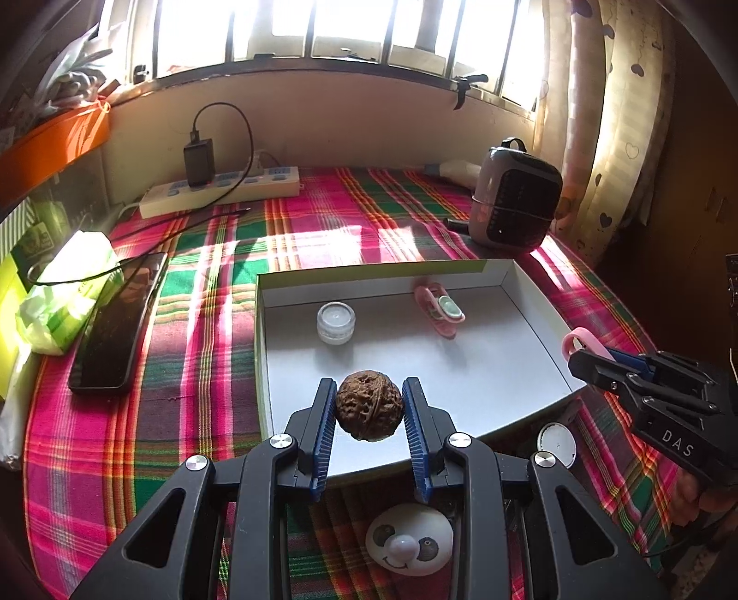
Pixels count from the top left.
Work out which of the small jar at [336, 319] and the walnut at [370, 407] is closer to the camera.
The walnut
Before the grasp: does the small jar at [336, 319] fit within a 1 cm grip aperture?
No
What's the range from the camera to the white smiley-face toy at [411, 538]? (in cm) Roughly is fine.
10 cm
